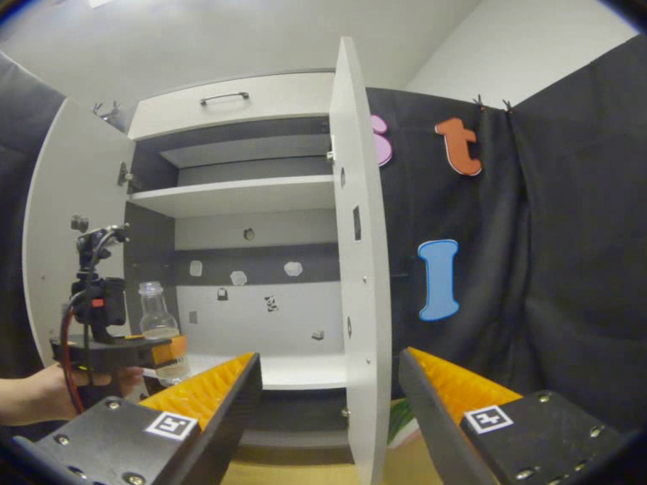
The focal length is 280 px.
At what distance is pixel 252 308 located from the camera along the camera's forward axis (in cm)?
75.7

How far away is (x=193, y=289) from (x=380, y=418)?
0.69 m

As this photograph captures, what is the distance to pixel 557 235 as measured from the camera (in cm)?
77.6

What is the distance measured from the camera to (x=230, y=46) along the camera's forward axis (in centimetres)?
148.9

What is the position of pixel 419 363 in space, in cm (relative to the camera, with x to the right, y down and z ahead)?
(4.9, 7.1, 12.2)

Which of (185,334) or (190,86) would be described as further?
(185,334)

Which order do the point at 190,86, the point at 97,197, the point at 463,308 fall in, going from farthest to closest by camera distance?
the point at 463,308, the point at 190,86, the point at 97,197

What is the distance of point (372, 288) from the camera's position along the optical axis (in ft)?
0.79

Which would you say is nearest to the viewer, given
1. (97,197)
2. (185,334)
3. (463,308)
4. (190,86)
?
(97,197)

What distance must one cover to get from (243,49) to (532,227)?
92.06 inches

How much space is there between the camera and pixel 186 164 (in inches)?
28.16

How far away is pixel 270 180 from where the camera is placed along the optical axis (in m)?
0.52

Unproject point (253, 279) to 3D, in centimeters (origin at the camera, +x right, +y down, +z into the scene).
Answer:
(-20.4, 12.2, 76.8)

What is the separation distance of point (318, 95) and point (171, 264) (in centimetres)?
64.9

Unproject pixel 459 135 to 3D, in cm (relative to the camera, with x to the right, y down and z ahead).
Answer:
(57.2, -51.1, 96.8)

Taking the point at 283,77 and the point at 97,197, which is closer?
the point at 97,197

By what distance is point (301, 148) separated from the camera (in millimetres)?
712

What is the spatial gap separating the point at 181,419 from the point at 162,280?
0.70m

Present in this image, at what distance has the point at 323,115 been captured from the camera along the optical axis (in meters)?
0.53

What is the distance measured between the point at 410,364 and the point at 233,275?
2.335ft

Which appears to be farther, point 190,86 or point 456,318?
point 456,318

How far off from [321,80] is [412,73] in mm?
2686

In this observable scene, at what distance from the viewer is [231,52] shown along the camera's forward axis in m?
1.57
